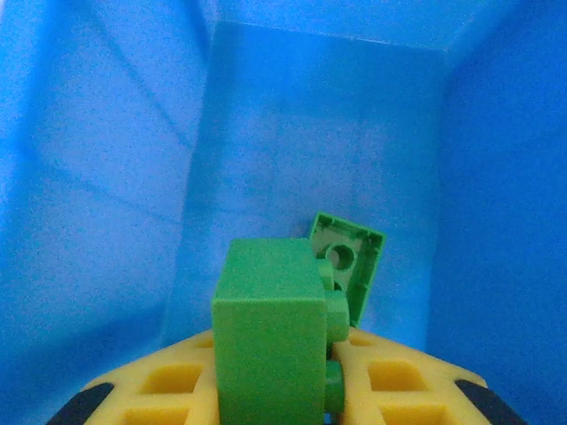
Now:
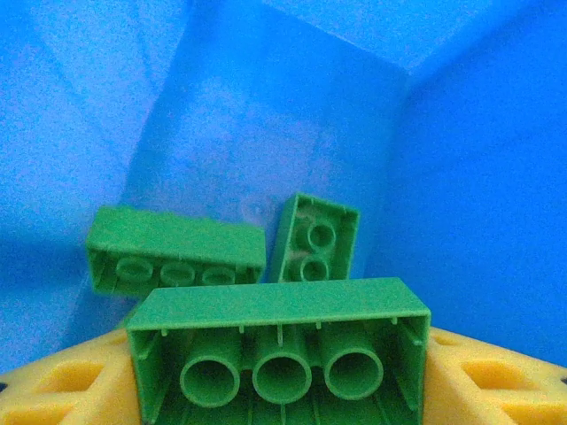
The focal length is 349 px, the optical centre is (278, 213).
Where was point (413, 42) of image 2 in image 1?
[441, 23]
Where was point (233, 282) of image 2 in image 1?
hidden
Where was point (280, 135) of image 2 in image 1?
[316, 155]
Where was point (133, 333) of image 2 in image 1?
moved
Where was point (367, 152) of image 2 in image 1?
[411, 152]
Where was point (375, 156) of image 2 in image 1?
[420, 154]
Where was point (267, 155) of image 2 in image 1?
[307, 179]
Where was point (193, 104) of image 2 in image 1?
[228, 145]
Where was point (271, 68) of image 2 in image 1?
[295, 91]
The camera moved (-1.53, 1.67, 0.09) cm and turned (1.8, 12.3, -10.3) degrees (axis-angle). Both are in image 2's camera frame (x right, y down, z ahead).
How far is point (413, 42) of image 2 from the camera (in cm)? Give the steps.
Same point in image 1: (441, 23)
Lens distortion: small
With the camera's turn undone = (441, 23) rotated by (-1.8, -12.3, 10.3) degrees = (382, 74)
Parallax in y = 74 - 42 = 32 px
Pixels from centre = 74 - 213 = -139 px
Depth = (focal length * move down - pixels from centre * move ahead) / parallax = (349 * 1.67 - (-139) * 0.09) / 32 = (582.83 - (-12.51)) / 32 = 595.34 / 32 = 18.6 cm
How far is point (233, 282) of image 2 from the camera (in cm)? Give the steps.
Same point in image 1: hidden, so can't triangulate
Depth by eye: about 13.2 cm
